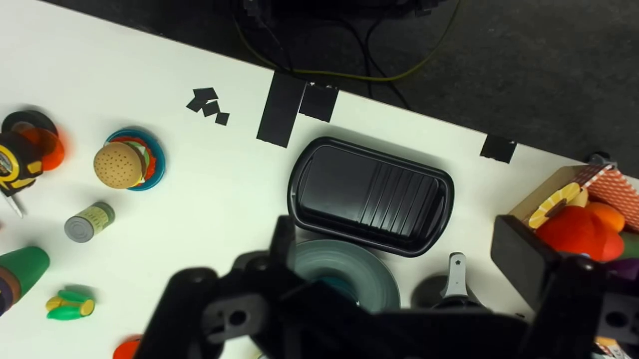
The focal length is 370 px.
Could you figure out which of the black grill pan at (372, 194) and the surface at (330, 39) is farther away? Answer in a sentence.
I think the surface at (330, 39).
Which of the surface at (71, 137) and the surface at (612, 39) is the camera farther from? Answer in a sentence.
It would be the surface at (612, 39).
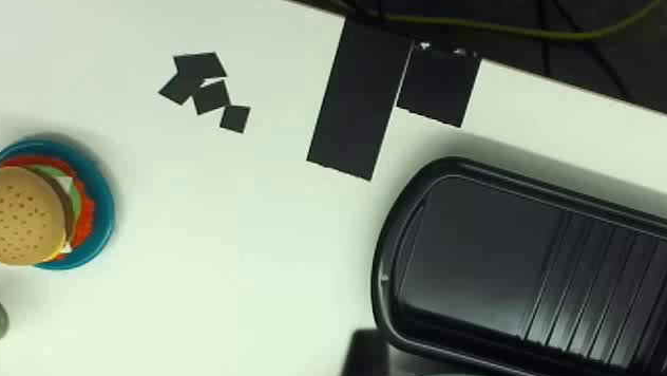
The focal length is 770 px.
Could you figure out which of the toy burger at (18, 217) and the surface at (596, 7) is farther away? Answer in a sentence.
I think the surface at (596, 7).
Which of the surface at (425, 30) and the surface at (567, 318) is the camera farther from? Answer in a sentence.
It would be the surface at (425, 30).
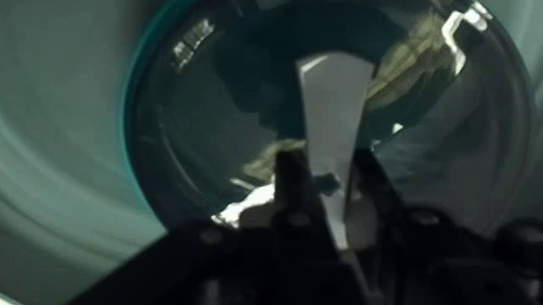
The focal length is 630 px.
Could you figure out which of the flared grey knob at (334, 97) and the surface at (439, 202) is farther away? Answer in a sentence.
I think the surface at (439, 202).
